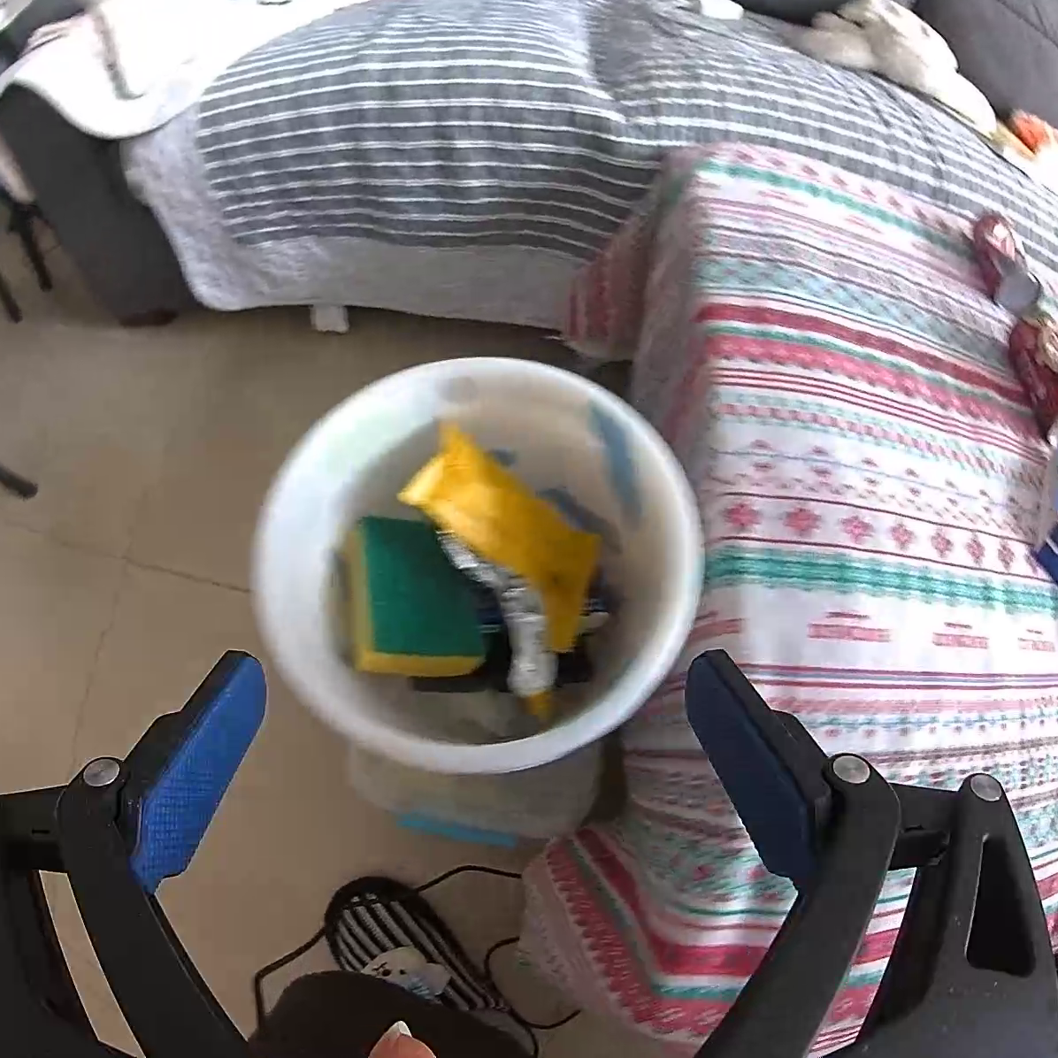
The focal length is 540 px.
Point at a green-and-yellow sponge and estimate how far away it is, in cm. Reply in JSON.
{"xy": [414, 617], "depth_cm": 26.2}
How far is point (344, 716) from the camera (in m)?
0.189
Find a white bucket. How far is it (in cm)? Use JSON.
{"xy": [562, 433], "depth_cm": 26.8}
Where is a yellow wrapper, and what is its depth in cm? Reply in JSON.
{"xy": [478, 501], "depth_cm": 26.6}
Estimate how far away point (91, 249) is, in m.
0.597
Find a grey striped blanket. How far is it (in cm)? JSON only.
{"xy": [478, 113], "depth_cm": 38.0}
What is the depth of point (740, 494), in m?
0.216
